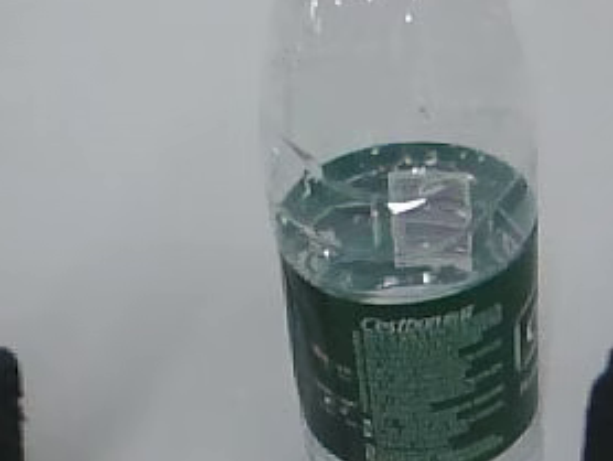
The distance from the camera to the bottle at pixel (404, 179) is 21.2 cm.
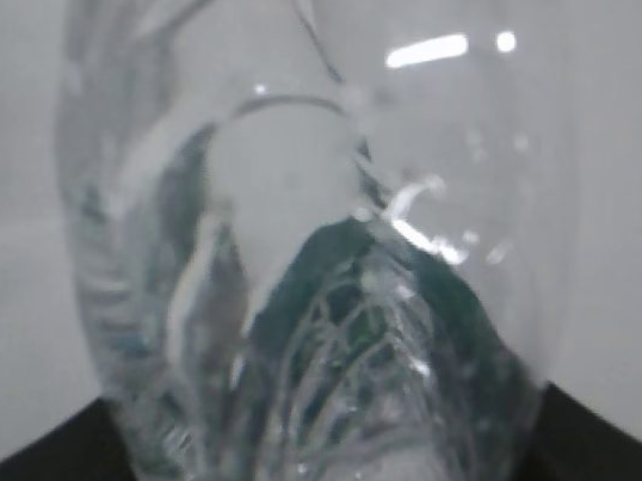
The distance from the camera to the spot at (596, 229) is 42.3 cm.
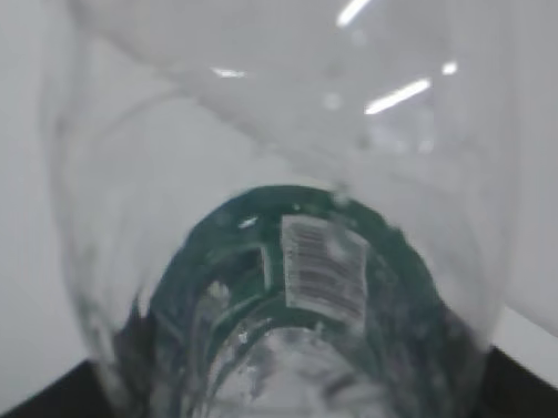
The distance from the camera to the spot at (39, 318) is 26.6 cm.
